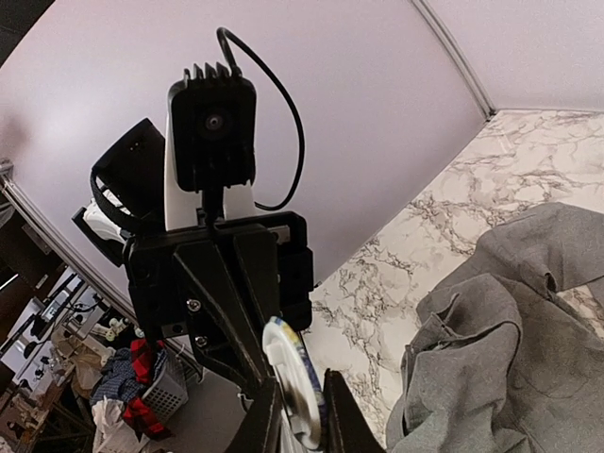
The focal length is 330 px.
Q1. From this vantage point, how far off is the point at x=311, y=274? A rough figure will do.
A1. About 0.19 metres.

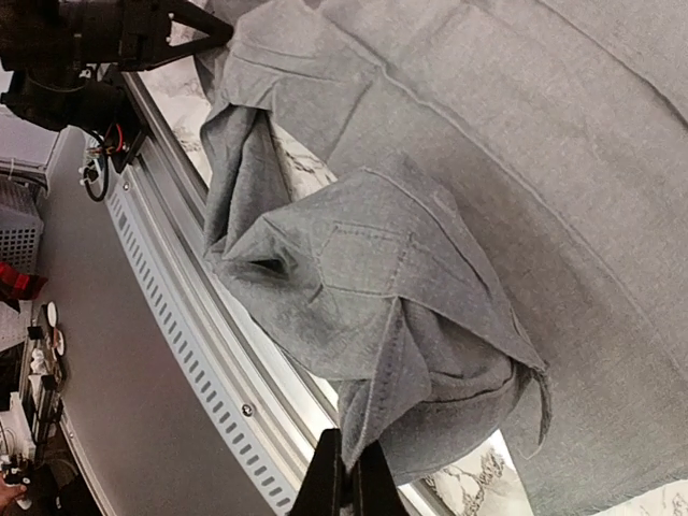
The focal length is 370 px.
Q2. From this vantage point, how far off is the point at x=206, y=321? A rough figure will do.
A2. About 0.29 metres.

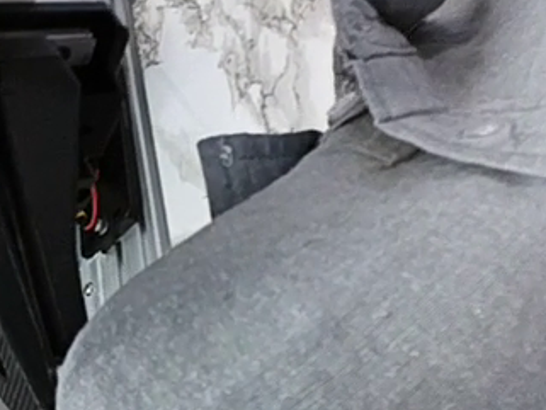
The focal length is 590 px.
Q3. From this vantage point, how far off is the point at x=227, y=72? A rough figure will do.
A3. About 0.37 metres.

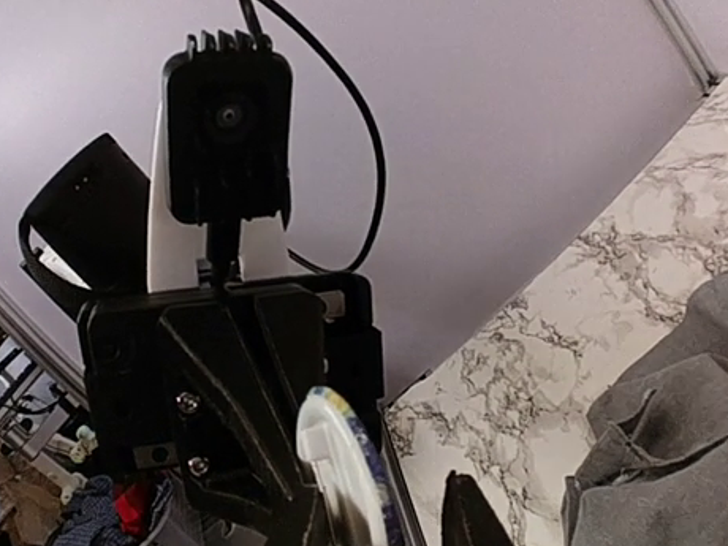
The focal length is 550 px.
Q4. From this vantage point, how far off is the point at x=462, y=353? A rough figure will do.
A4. About 0.69 metres.

